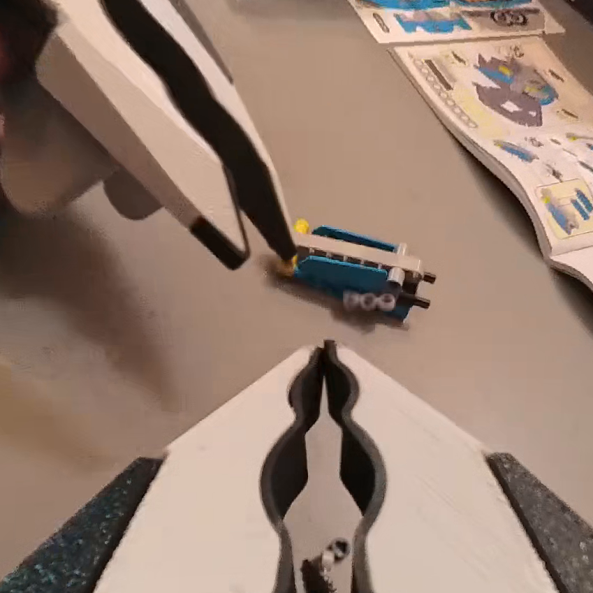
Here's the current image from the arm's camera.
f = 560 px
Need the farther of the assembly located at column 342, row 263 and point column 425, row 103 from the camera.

point column 425, row 103

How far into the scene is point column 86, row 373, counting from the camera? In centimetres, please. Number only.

22.1

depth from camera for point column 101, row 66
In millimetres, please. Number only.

152

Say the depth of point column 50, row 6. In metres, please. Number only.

0.149

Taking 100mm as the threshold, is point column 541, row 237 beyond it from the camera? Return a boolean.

true

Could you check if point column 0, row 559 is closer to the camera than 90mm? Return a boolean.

false

